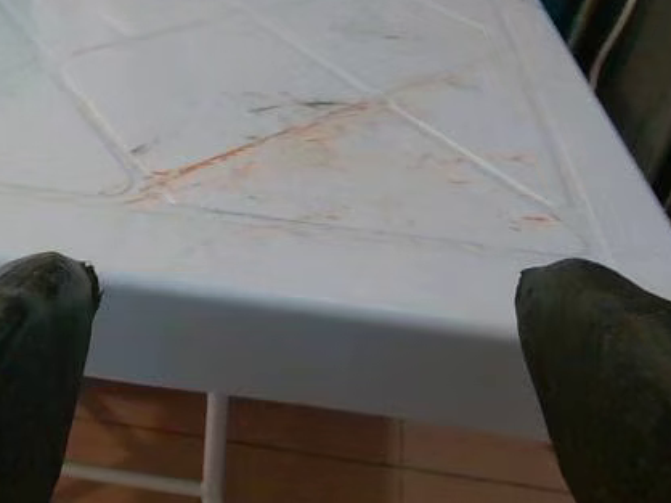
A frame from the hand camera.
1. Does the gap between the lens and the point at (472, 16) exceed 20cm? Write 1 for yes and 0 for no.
1
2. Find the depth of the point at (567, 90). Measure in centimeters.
~28.7cm
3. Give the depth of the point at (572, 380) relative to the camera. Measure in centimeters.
~8.6cm
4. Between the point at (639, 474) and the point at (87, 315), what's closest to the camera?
the point at (639, 474)
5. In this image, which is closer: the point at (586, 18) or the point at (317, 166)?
the point at (317, 166)
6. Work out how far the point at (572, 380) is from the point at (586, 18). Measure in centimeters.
~89.4cm
